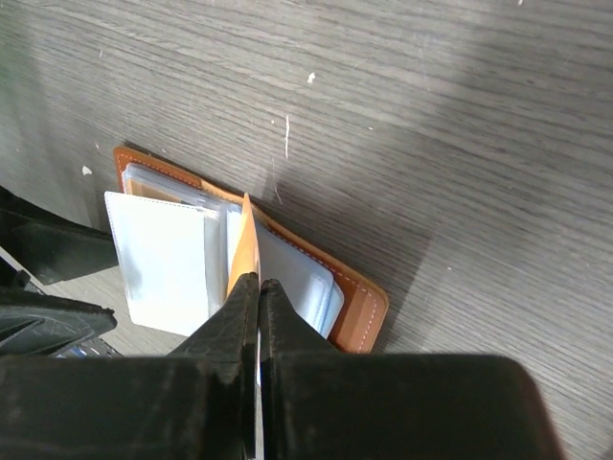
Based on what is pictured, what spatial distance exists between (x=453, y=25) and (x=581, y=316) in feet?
0.312

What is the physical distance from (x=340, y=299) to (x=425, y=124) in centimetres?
7.7

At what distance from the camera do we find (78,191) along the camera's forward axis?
0.852 ft

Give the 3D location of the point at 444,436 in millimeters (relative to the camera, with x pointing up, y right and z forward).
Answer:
(-15, 10, 31)

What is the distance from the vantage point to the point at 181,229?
0.627 ft

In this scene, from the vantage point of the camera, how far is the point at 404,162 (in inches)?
5.47

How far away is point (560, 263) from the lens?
0.425 ft

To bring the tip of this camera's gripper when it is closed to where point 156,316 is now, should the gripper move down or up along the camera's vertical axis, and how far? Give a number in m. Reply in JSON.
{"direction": "down", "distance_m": 0.030}

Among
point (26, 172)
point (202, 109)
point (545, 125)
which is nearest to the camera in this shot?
point (545, 125)

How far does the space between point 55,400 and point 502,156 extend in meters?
0.124

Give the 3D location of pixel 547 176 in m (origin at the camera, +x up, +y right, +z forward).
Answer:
(0.015, 0.066, 0.120)

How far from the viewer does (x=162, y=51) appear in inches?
6.61

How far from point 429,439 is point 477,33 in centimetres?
11.0

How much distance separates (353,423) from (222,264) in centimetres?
17.9

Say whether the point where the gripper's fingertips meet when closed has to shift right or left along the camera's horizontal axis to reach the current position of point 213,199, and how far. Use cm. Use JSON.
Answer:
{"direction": "left", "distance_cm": 2.6}

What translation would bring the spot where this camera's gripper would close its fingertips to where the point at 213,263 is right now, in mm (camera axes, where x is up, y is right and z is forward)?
(4, -30, 53)

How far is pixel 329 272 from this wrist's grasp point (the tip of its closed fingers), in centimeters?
3.3

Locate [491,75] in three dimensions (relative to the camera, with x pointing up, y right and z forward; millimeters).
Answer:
(41, 49, 115)

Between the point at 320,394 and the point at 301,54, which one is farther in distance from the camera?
the point at 301,54

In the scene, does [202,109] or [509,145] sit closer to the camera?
[509,145]

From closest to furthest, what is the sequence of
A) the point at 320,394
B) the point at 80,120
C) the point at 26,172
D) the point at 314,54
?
the point at 320,394 → the point at 314,54 → the point at 80,120 → the point at 26,172

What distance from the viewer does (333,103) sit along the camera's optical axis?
0.142 meters

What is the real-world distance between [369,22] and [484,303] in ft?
0.327

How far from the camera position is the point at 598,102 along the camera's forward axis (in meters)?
0.107

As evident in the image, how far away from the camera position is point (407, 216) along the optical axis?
14.8 centimetres

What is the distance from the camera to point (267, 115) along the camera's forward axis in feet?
0.515

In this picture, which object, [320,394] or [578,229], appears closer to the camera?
[320,394]
